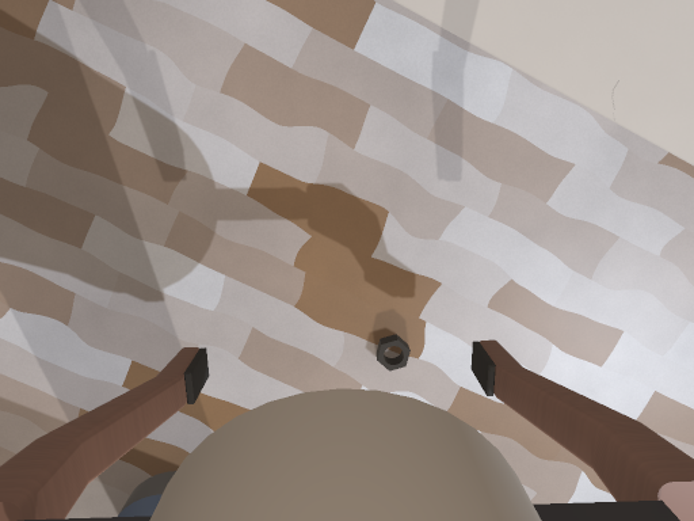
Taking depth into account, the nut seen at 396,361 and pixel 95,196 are 14.2 cm apart.
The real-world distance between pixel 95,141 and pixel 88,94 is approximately 1.8 cm.
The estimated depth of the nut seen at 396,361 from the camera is 20.0 cm.
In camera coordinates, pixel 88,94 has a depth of 17.6 cm.
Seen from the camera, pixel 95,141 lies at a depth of 18.0 cm.
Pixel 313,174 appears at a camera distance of 18.4 cm.
